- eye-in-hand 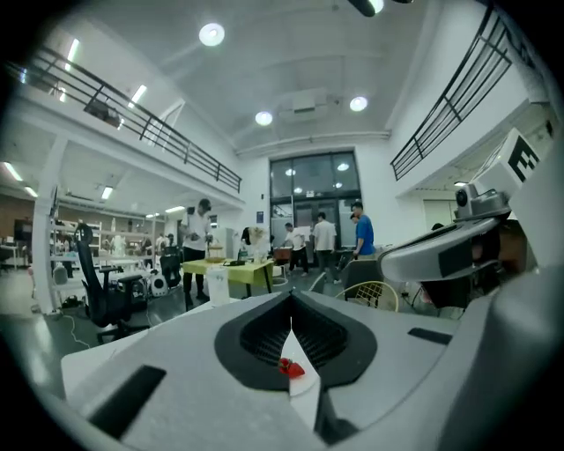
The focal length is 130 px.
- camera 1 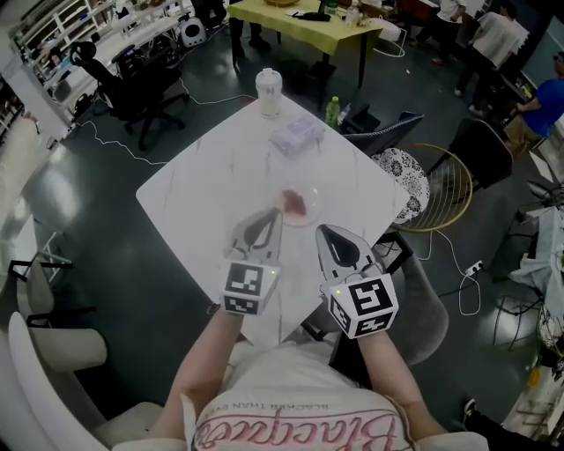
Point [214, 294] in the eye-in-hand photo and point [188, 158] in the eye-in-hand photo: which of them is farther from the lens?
Point [188, 158] in the eye-in-hand photo is farther.

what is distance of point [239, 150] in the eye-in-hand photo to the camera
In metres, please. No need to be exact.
Close to 5.2 m.

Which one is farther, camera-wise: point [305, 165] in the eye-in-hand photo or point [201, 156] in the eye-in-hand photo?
Point [305, 165] in the eye-in-hand photo is farther.

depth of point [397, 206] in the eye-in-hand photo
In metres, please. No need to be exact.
It's about 3.8 m away.

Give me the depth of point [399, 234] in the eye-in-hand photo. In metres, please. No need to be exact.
About 3.7 m from the camera.

